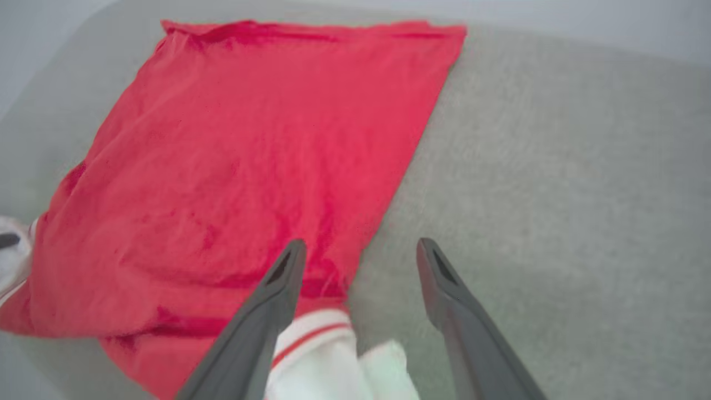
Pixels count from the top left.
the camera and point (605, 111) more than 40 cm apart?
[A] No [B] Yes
A
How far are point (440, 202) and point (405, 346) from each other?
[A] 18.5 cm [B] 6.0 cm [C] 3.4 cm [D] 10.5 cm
D
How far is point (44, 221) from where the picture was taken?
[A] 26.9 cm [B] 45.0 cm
A
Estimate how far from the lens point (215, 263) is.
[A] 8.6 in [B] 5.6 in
A
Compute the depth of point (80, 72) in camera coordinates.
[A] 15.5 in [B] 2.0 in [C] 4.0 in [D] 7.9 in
A
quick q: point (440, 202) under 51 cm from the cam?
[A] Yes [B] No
A
